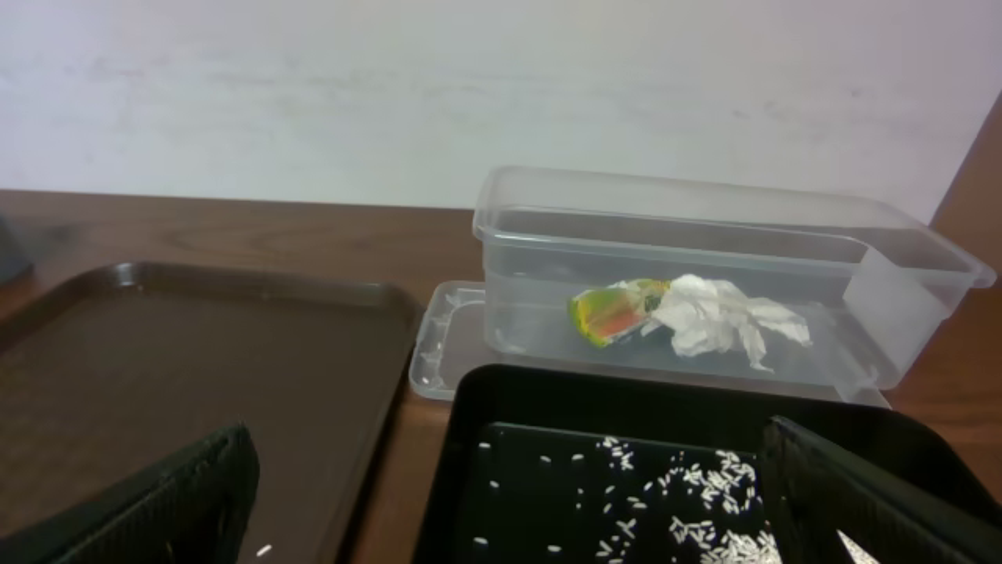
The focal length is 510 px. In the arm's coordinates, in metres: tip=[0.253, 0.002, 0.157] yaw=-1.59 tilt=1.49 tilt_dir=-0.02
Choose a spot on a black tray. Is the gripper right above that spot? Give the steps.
Black tray: at (529, 412)
Spot straight below the gripper: below the picture
Gap right in the picture ~ 0.023 m
Gap up in the picture ~ 0.172 m
Picture right, in the arm's axes = (cos(yaw), sin(yaw)) = (cos(-1.59), sin(-1.59)) = (-0.019, -1.000)
Picture up, in the arm's axes = (-sin(yaw), cos(yaw)) = (1.000, -0.019)
Move = gap right * picture right + gap up * picture up = 0.023 * (-0.019, -1.000) + 0.172 * (1.000, -0.019) = (0.172, -0.026) m
New position = tip + move = (0.253, 0.002) + (0.172, -0.026) = (0.425, -0.024) m
Length of the move = sqrt(0.172**2 + (-0.026)**2) = 0.174 m
Lined up (within 0.02 m)? 0.174 >= 0.02, so no
